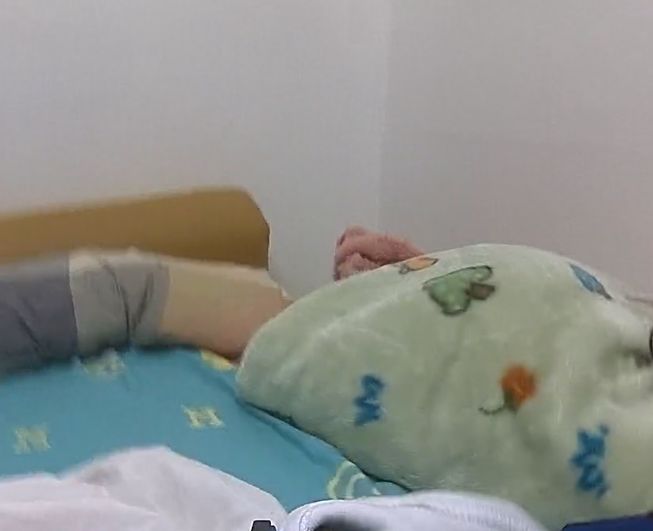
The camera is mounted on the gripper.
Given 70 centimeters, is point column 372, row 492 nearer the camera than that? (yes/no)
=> yes
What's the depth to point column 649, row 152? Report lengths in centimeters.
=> 86.0 centimeters
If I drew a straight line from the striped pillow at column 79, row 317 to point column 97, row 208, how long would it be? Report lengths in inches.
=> 15.2 inches
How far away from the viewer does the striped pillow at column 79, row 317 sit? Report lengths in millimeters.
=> 765 millimeters
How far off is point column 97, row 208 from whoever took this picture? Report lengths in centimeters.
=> 108.9 centimeters
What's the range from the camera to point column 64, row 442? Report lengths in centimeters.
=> 55.9 centimeters
